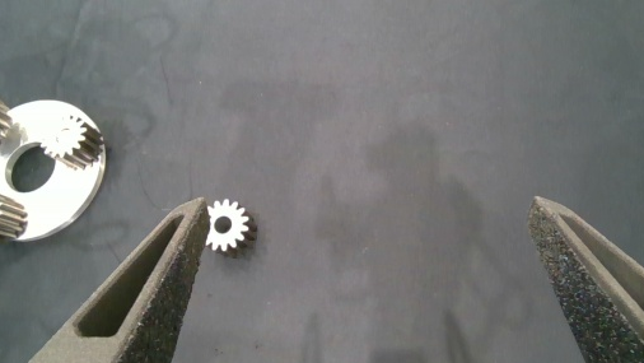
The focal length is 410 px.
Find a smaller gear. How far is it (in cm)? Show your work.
Location: (232, 231)
Edge pixels: (230, 255), (232, 201)
Apparent size = sqrt((232 - 230)**2 + (255 - 201)**2) = 54 px
Real size ~ 4.3 cm
Distance from the camera = focal length * real size / apparent size = 410 * 4.3 / 54 = 32.6 cm
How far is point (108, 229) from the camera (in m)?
0.366
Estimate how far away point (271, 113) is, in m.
0.378
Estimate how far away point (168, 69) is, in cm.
40.4
